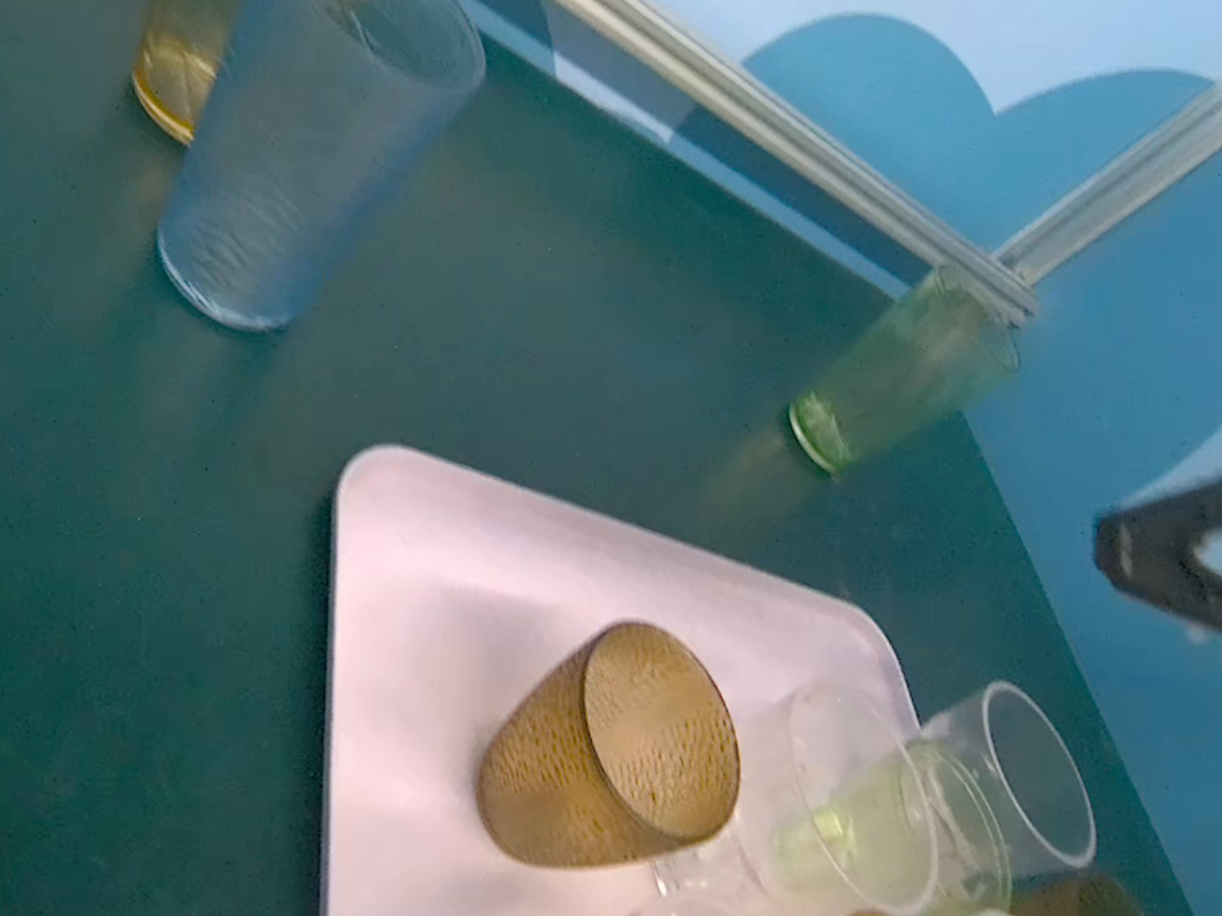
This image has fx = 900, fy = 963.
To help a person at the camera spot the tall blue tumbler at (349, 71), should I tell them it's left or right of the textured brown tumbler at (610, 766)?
left

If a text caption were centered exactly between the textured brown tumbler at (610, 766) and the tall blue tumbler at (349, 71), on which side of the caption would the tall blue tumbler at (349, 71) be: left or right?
left

